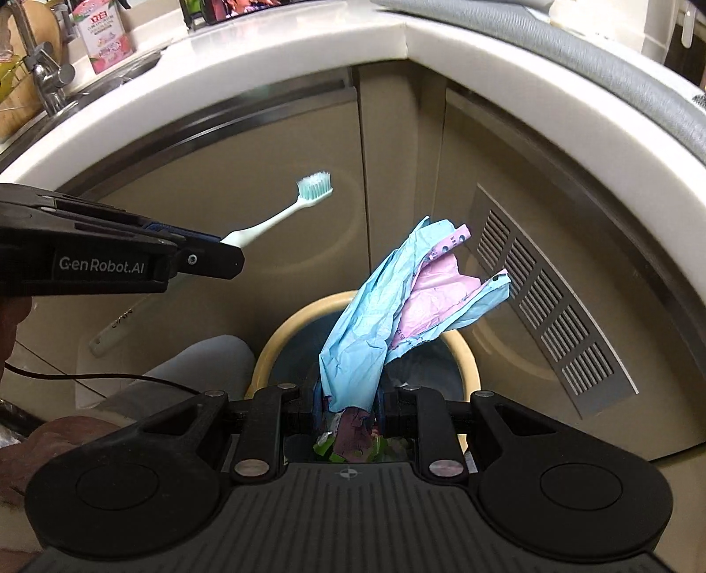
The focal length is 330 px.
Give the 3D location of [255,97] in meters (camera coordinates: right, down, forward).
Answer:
(-0.082, -0.171, 0.241)

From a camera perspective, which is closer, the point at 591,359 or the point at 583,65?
the point at 583,65

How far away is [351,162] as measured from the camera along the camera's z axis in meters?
0.346

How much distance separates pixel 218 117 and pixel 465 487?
0.303 meters

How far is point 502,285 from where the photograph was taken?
0.140 meters

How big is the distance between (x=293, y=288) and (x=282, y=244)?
0.303 ft

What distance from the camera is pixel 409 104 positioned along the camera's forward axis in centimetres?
31.0

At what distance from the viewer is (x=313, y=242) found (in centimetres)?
42.4

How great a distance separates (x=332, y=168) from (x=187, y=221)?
0.165 m

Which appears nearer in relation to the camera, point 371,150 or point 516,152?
point 516,152

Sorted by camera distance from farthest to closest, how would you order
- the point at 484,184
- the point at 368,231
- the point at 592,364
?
the point at 368,231 → the point at 484,184 → the point at 592,364

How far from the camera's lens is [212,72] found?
0.667 feet

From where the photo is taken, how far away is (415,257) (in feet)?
0.538

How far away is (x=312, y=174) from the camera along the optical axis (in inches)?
13.30

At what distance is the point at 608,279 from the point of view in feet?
0.578

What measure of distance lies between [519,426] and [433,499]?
0.041 metres

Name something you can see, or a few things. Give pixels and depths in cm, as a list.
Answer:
- cabinet doors (265, 247): 39.5 cm
- bin (463, 353): 41.0 cm

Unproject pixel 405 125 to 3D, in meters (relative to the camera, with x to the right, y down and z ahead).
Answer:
(0.060, -0.188, 0.330)
